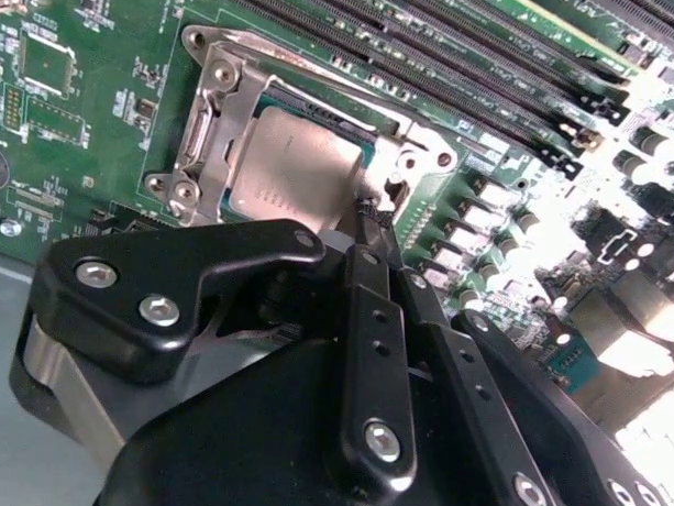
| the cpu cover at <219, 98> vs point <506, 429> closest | Point <506, 429> |
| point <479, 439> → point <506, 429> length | 8 millimetres |
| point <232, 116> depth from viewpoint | 147 millimetres |
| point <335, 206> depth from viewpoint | 162 millimetres |
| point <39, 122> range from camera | 156 millimetres |
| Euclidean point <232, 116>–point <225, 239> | 66 millimetres |
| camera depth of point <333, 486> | 61 millimetres |
